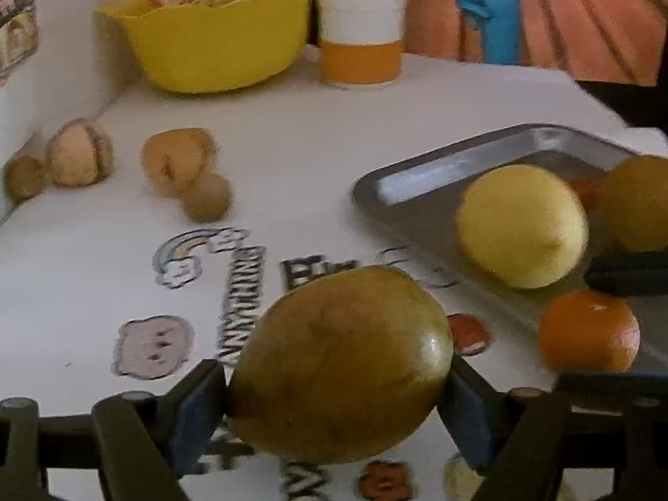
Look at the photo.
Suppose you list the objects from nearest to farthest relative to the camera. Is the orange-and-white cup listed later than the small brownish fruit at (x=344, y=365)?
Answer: Yes
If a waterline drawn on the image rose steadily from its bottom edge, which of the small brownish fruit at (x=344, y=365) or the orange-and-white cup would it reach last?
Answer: The orange-and-white cup
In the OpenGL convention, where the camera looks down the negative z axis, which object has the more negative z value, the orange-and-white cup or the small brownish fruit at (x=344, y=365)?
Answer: The orange-and-white cup
